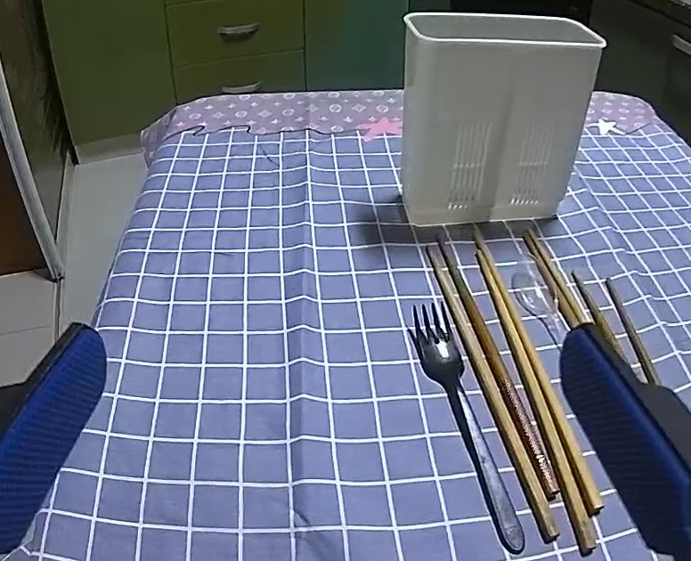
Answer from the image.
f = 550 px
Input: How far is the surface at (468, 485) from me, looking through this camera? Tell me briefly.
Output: 277mm, roughly.
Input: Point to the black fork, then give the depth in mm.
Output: (463, 421), 307mm
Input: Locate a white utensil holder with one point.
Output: (503, 126)
